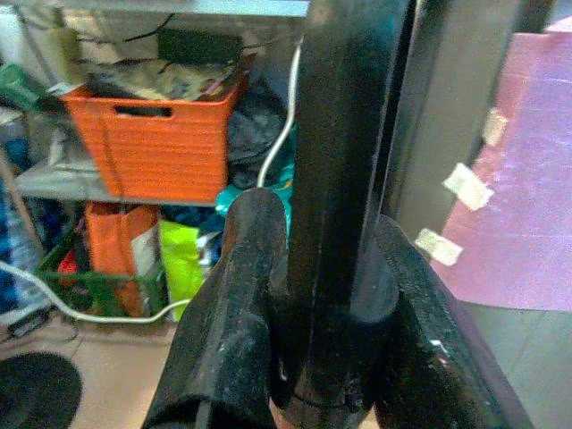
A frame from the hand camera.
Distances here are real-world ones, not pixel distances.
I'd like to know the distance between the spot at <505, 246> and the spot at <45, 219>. 1003 mm
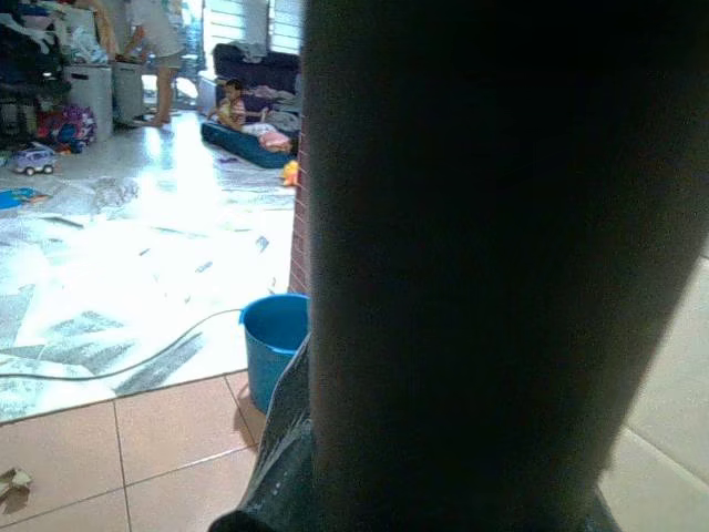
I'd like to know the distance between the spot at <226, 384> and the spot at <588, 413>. 1243 mm
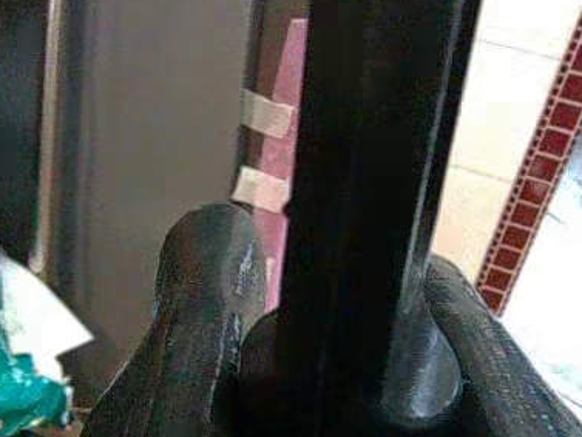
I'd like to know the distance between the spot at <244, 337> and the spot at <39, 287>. 715 mm
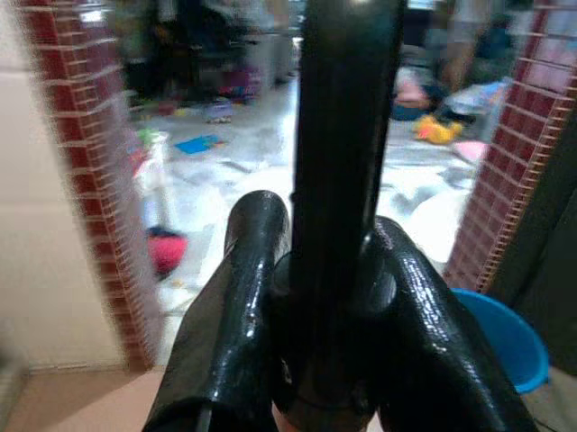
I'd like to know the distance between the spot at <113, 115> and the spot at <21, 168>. 178 mm
